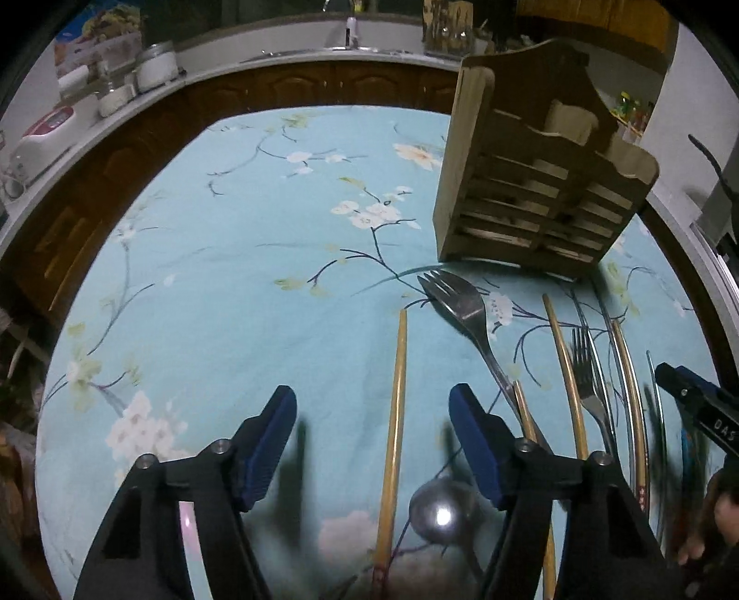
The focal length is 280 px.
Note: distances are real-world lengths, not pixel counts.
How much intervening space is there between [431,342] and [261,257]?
0.354 ft

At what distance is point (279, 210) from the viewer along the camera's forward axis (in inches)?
7.44

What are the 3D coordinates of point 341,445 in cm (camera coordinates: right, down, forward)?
(-1.2, 5.6, 11.2)

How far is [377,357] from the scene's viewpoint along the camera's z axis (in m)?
0.14

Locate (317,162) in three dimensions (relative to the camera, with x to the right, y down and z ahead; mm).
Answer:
(-48, -128, 231)

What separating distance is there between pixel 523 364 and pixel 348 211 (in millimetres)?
145

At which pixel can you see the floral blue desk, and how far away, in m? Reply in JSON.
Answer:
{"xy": [259, 277], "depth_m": 0.157}

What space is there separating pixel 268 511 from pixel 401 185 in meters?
0.23

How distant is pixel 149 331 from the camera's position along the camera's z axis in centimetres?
13.2

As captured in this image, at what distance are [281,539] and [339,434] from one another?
0.05 meters

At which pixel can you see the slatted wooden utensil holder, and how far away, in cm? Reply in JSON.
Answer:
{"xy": [531, 194], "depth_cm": 13.2}

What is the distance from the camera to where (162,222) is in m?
0.18

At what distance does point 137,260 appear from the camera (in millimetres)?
160

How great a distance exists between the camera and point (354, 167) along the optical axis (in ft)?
0.75

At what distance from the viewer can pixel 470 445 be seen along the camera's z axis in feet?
0.28

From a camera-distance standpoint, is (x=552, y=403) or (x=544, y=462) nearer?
(x=544, y=462)

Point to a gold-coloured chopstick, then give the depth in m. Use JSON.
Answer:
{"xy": [395, 416], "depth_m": 0.120}

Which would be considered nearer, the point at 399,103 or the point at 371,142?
the point at 371,142

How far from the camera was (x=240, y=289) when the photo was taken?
0.15 m

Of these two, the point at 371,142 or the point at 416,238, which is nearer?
the point at 416,238
